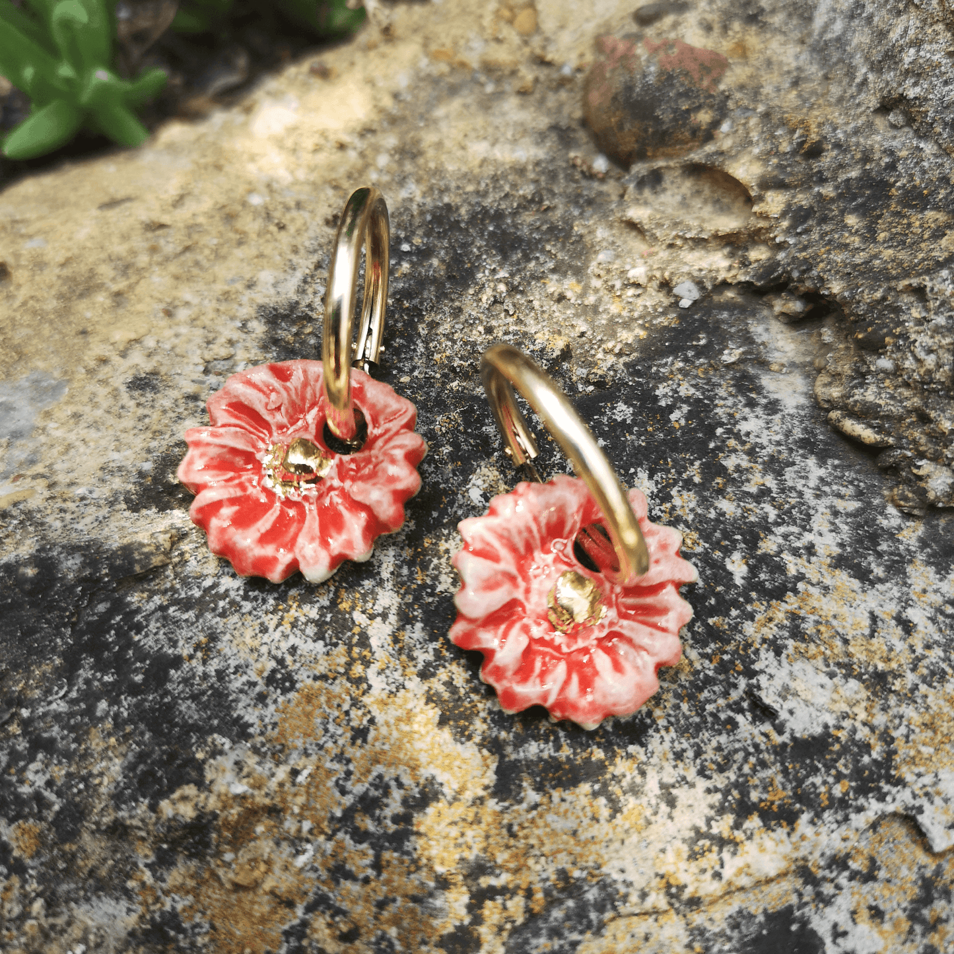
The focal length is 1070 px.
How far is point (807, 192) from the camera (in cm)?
8.3
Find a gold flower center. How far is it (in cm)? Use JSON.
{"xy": [296, 465], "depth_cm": 7.5}
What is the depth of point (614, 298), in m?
0.086
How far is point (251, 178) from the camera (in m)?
0.095
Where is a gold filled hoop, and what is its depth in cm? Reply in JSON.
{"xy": [342, 304], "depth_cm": 7.0}
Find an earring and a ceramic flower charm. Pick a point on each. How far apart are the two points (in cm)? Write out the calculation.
Earring: at (310, 434), depth ≈ 7.6 cm
Ceramic flower charm: at (565, 607), depth ≈ 7.2 cm
Offset across the image ≈ 2.1 cm
Depth offset = 7.6 − 7.2 = 0.4 cm
Total distance = √(offset across the image² + depth offset²) = √(2.1² + 0.4²) = 2.1 cm
